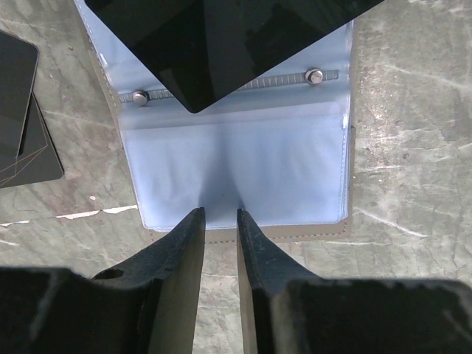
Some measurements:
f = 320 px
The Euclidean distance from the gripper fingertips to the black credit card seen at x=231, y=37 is 3.1 in.
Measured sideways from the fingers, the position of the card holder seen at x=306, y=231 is 1.7 in to the right.
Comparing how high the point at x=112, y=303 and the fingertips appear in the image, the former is lower.
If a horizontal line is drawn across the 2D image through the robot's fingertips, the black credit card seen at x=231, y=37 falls above it.
